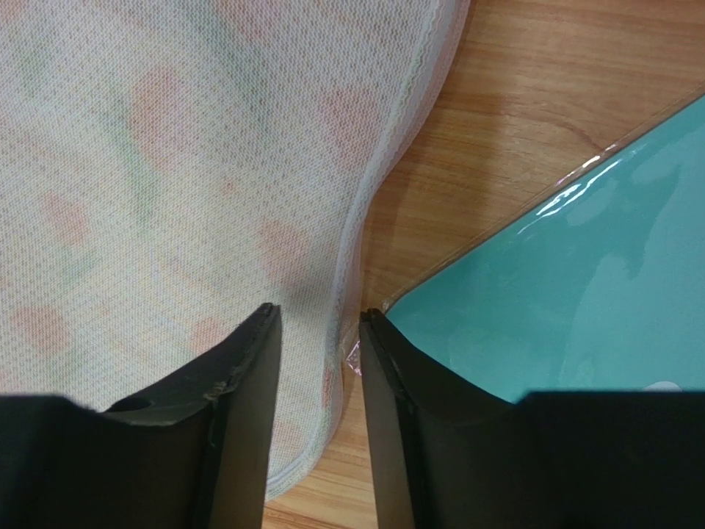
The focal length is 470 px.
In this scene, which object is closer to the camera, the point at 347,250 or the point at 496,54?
the point at 496,54

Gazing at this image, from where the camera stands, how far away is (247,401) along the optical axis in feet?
0.28

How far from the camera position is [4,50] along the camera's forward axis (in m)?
0.13

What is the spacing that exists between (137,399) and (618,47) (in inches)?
4.92

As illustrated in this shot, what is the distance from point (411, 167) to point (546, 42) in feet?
0.14

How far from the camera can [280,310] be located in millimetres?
144

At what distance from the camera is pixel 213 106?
130mm

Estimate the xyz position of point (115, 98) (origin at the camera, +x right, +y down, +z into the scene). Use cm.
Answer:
(-6.9, -4.9, 13.3)

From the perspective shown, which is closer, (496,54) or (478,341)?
(496,54)

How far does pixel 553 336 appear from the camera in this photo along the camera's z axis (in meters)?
0.15

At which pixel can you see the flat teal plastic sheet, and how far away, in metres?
(628, 275), 0.135 metres

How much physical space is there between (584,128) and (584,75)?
0.042ft

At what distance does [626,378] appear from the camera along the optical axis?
15.0 cm

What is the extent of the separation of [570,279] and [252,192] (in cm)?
9.5

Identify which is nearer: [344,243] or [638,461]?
[638,461]

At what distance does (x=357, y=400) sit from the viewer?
0.571ft

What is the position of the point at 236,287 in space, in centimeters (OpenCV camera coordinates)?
(-3.9, 0.8, 15.7)

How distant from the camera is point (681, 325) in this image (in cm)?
13.9
